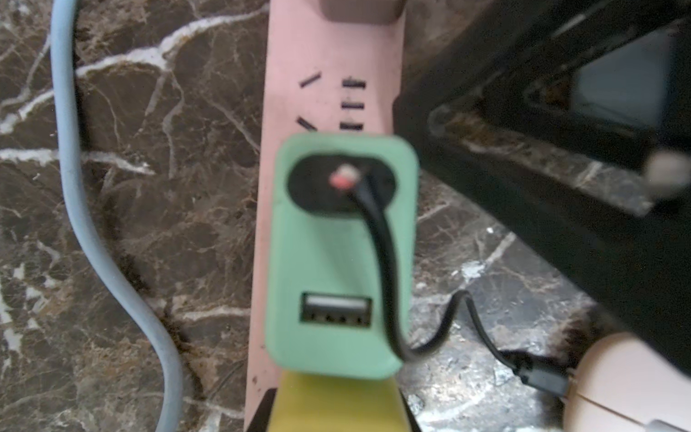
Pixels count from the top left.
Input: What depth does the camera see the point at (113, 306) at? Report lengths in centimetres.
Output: 13.0 cm.
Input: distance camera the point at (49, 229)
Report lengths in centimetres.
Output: 13.2 cm.
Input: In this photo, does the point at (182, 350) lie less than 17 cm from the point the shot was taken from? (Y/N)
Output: Y.
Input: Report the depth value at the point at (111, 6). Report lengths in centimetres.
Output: 13.4 cm.
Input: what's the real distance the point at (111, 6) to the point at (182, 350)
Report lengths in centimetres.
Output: 14.6 cm.
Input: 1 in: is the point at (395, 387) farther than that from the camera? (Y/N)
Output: Y.
